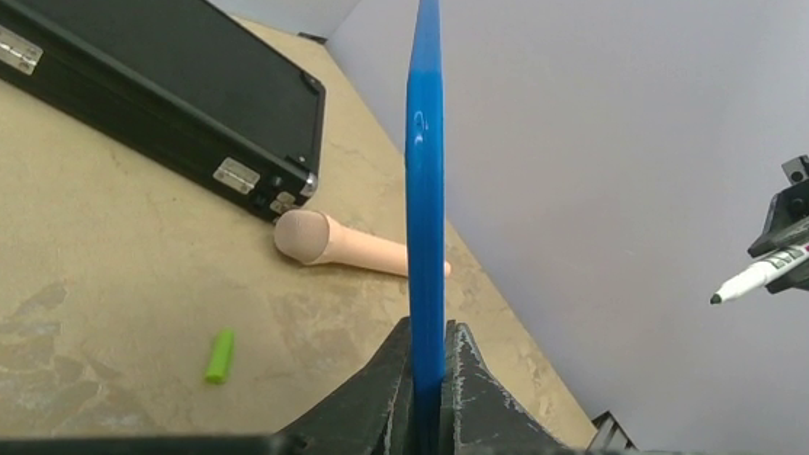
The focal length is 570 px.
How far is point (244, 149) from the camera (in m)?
0.467
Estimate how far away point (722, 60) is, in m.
0.686
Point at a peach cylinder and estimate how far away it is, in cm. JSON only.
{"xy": [358, 243], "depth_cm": 53.9}
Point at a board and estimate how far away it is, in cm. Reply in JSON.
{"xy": [424, 153], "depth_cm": 8.9}
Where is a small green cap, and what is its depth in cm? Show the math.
Location: (220, 356)
Edge pixels: (213, 385), (229, 330)
Size in the image = √((229 - 213)² + (385 - 330)²) = 57 px
Actual size ≈ 4.1 cm
Depth = focal length × actual size / size in the image = 570 × 4.1 / 57 = 41.0 cm
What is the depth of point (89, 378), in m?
0.319
